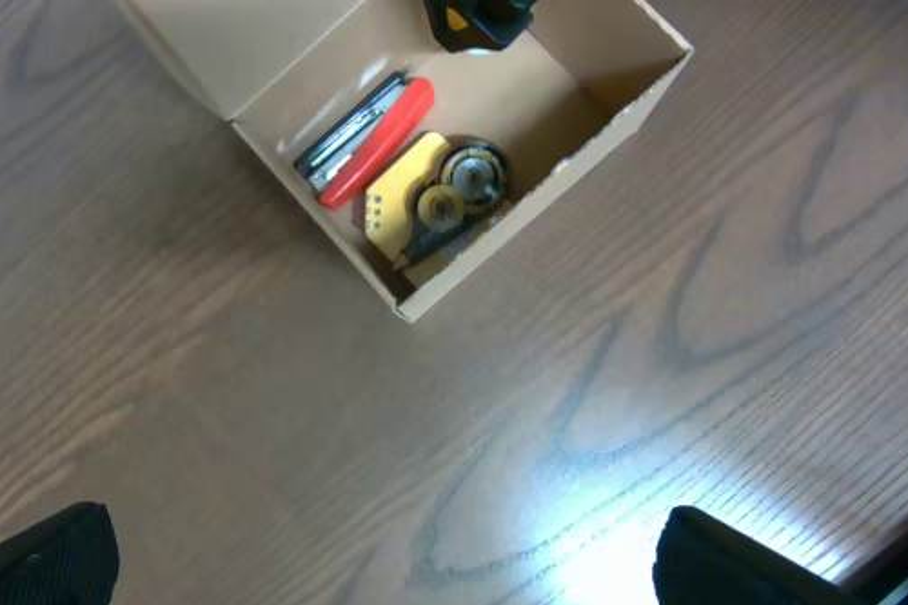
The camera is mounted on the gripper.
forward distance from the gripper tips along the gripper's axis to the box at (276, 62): 27 centimetres
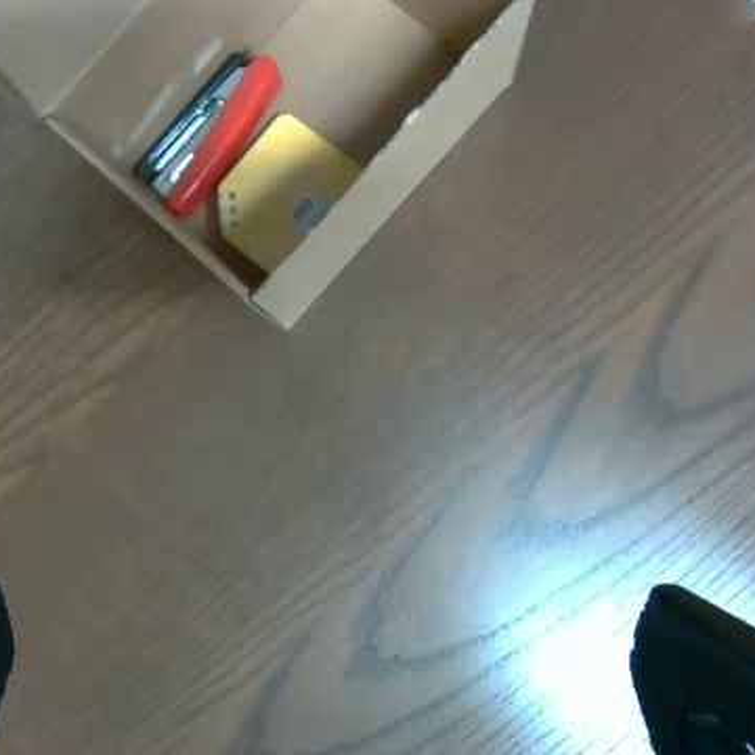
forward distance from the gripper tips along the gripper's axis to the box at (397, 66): 37 centimetres
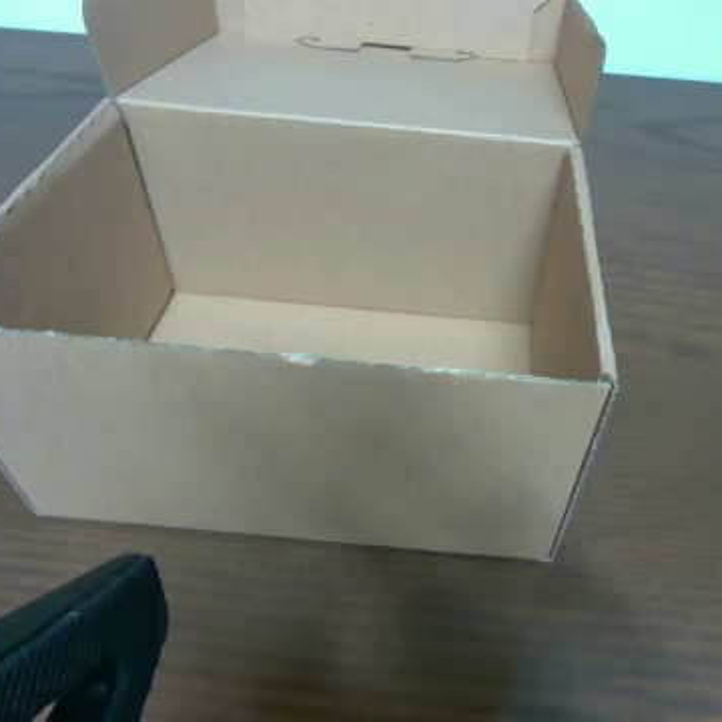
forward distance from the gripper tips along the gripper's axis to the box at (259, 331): 22 centimetres
